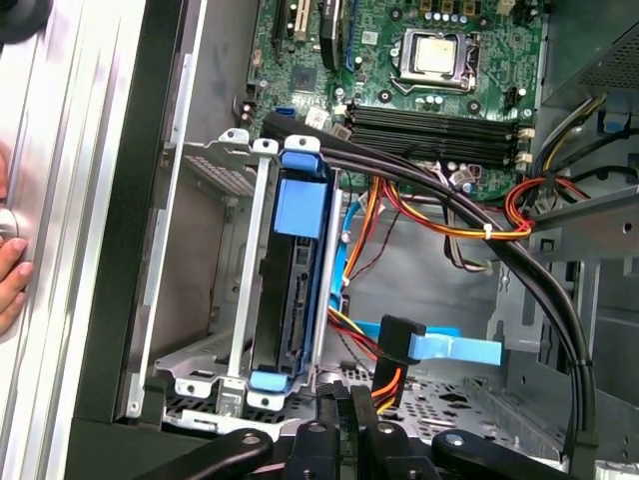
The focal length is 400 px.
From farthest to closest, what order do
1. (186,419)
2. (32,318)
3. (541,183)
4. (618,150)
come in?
(32,318) → (618,150) → (541,183) → (186,419)

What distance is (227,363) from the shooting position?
22.2 cm

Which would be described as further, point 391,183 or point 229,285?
point 229,285

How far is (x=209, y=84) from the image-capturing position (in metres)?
0.268

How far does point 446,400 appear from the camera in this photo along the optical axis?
10.75 inches

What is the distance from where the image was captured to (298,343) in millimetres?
192

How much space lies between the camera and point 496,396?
0.307m

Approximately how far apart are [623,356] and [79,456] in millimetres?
314

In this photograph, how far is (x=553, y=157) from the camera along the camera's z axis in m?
0.324

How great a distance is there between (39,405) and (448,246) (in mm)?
377

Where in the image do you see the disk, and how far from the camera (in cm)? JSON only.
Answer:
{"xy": [299, 290], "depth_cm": 19.1}

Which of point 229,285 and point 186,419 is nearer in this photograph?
point 186,419

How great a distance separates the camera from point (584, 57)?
0.908 feet

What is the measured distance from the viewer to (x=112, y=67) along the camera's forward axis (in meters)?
0.372

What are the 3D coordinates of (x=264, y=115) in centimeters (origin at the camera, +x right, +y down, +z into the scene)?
(-4.8, -11.0, 33.7)

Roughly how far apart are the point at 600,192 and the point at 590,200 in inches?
5.24

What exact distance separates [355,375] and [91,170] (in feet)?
0.990

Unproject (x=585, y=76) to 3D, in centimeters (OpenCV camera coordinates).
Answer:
(19.3, -12.2, 28.4)
